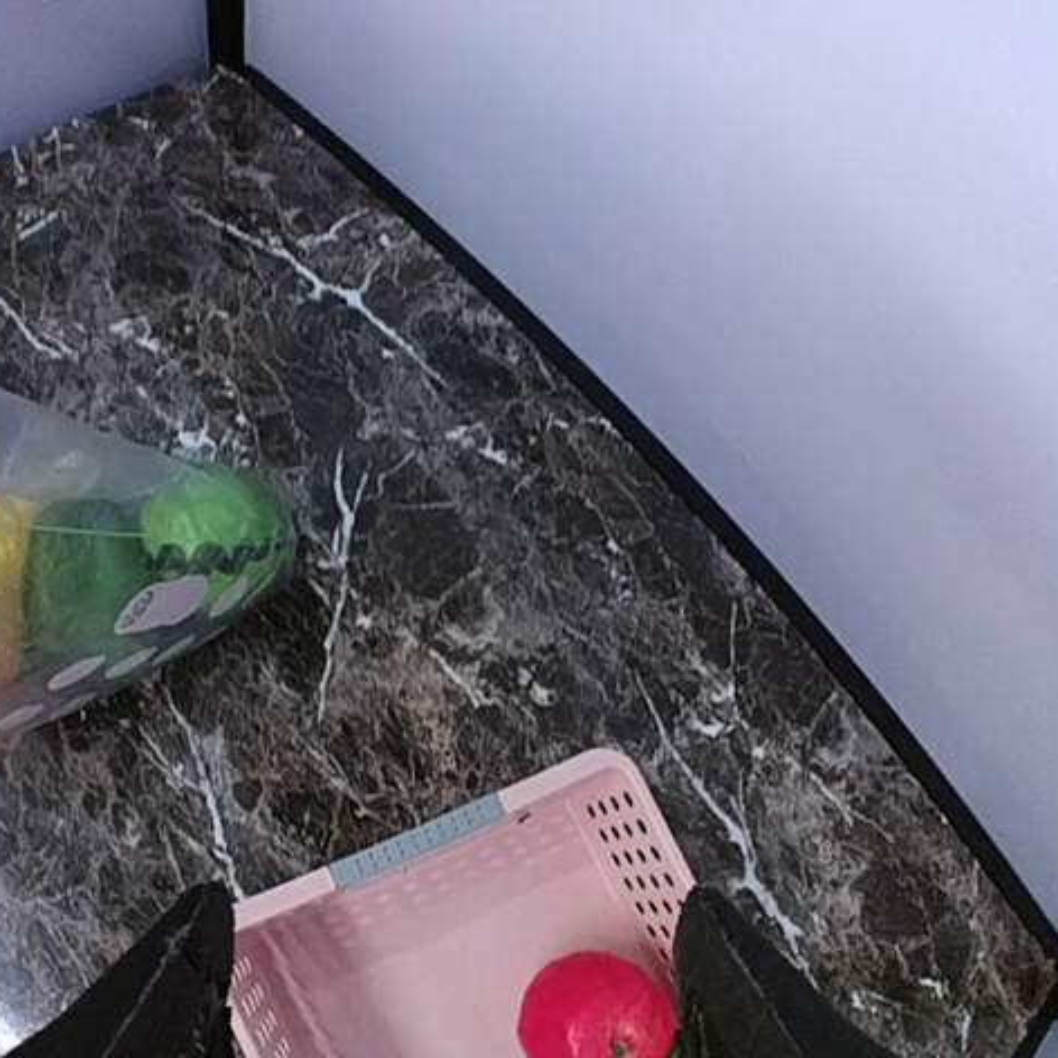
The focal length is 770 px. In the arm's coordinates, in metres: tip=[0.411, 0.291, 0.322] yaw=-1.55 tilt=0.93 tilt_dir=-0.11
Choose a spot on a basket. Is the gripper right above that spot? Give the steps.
Basket: pixel (391, 962)
Where the gripper would land: (352, 907)
Offset right in the picture ≈ 0.020 m
Offset up in the picture ≈ -0.028 m
Picture right, in the arm's axes = (cos(yaw), sin(yaw)) = (cos(-1.55), sin(-1.55)) = (0.021, -1.000)
Picture up, in the arm's axes = (-sin(yaw), cos(yaw)) = (1.000, 0.021)
Move = offset right × picture right + offset up × picture up = 0.020 × (0.021, -1.000) + (-0.028) × (1.000, 0.021) = (-0.028, -0.021) m
New position = tip + move = (0.411, 0.291) + (-0.028, -0.021) = (0.383, 0.270) m
Distance to move = √((-0.028)² + (-0.021)²) = 0.035 m
Lined up (within 0.02 m)? 0.035 ≥ 0.02, so no
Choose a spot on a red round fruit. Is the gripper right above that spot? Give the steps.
Red round fruit: pixel (595, 1018)
Where the gripper would land: (352, 907)
Offset right in the picture ≈ 0.106 m
Offset up in the picture ≈ -0.053 m
Picture right, in the arm's axes = (cos(yaw), sin(yaw)) = (cos(-1.55), sin(-1.55)) = (0.021, -1.000)
Picture up, in the arm's axes = (-sin(yaw), cos(yaw)) = (1.000, 0.021)
Move = offset right × picture right + offset up × picture up = 0.106 × (0.021, -1.000) + (-0.053) × (1.000, 0.021) = (-0.051, -0.107) m
New position = tip + move = (0.411, 0.291) + (-0.051, -0.107) = (0.360, 0.184) m
Distance to move = √((-0.051)² + (-0.107)²) = 0.119 m
Lined up (within 0.02 m)? 0.119 ≥ 0.02, so no
